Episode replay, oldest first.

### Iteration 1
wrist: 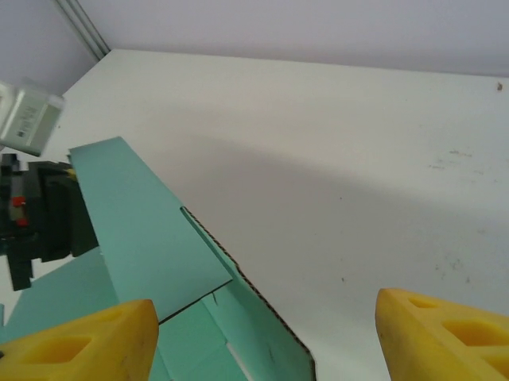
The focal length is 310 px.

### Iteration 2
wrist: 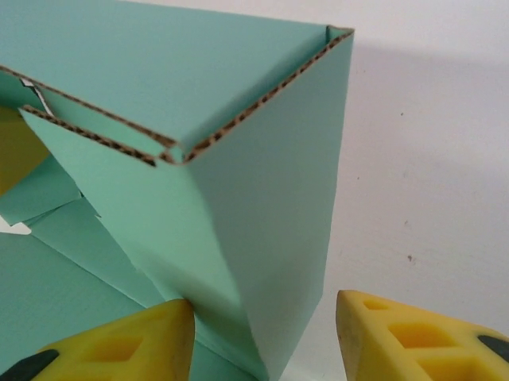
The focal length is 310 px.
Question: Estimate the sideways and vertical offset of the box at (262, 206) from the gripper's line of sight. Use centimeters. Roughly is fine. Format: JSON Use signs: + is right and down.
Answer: {"right_cm": 0, "down_cm": -4}

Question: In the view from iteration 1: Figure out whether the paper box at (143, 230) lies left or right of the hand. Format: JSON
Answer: {"answer": "left"}

